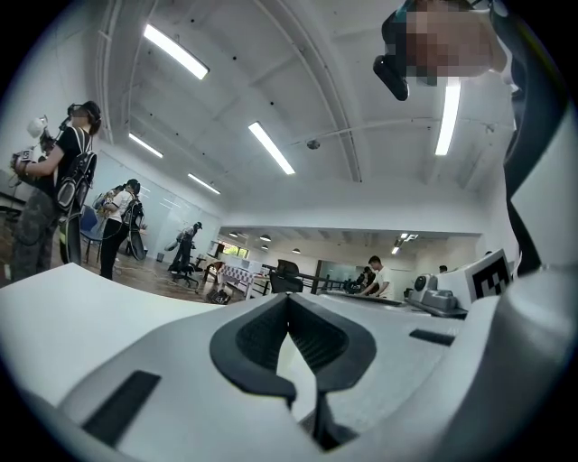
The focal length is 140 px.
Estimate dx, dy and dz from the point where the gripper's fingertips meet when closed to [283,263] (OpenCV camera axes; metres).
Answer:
(-0.064, 0.380, 1.505)

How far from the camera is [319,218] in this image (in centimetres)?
353.2

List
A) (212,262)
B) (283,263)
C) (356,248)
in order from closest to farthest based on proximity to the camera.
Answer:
(283,263), (212,262), (356,248)

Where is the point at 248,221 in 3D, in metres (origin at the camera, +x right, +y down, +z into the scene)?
(-1.440, -0.245, 4.944)

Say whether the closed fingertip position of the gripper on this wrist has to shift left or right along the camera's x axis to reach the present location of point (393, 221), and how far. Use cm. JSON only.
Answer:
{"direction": "right", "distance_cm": 229.5}

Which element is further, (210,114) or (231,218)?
(231,218)

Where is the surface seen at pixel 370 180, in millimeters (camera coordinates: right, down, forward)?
(2101, -1222, 3055)

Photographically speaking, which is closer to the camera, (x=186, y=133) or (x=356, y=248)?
(x=186, y=133)

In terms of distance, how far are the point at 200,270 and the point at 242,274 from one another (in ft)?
4.683

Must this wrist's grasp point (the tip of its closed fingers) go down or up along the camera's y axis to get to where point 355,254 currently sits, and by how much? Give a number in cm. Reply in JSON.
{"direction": "down", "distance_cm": 105.8}

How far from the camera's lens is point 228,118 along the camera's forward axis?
2532mm

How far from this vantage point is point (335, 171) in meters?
3.361

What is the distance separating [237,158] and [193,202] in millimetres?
2652

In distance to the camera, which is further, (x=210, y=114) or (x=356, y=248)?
(x=356, y=248)

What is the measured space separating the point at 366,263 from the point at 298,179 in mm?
4136

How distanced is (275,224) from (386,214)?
119.26 inches

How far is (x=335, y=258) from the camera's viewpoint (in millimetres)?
5558

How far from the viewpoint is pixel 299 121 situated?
2.331 m

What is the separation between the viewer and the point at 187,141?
10.895 ft

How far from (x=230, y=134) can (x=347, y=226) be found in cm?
375.6

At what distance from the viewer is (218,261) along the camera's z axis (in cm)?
376.4

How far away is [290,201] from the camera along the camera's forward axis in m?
4.228

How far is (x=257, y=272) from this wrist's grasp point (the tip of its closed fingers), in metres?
2.999

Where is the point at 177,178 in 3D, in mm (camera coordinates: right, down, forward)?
(-4145, -1882, 4160)

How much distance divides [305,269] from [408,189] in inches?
175.33

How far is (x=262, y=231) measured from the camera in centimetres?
577.7

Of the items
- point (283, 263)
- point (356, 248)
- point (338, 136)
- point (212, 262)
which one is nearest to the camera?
point (283, 263)
